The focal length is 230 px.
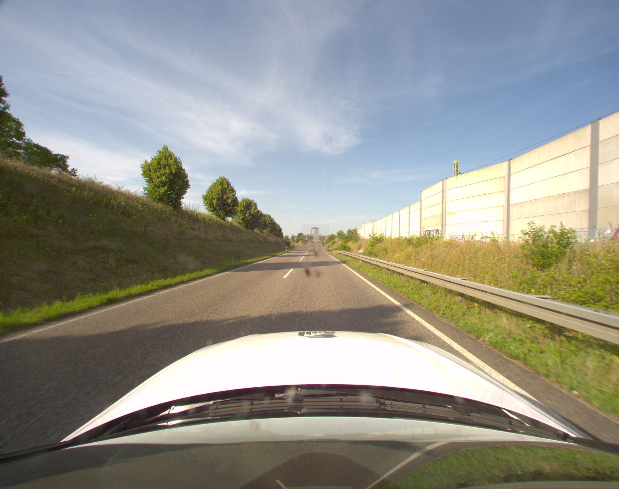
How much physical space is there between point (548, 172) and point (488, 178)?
13.8 ft

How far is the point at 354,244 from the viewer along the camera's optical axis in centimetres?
4273

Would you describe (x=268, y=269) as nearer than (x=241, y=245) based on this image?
Yes

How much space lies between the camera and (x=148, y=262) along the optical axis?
12.8 m

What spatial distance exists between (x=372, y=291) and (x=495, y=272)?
466cm

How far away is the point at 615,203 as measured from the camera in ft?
32.3

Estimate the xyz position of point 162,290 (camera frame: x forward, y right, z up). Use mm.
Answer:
(8013, -5232, -1617)

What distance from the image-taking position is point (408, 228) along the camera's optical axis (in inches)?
1421

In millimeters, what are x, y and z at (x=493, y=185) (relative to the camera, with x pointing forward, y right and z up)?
(16723, 12996, 4075)

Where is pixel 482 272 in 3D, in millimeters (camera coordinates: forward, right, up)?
(8600, 6243, -1065)

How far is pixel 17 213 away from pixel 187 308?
10.5 meters

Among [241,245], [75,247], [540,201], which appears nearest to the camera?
[75,247]

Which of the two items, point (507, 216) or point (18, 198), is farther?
point (507, 216)

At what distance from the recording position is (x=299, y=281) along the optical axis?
954 centimetres

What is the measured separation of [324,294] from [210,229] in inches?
925

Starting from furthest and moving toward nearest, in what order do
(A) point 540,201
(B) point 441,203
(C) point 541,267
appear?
(B) point 441,203, (A) point 540,201, (C) point 541,267

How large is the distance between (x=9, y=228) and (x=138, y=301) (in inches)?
281

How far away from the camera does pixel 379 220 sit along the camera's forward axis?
57.7 metres

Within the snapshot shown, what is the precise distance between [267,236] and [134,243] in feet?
176

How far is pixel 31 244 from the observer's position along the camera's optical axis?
874 centimetres

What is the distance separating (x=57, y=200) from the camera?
40.4ft

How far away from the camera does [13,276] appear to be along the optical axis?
7.22 metres
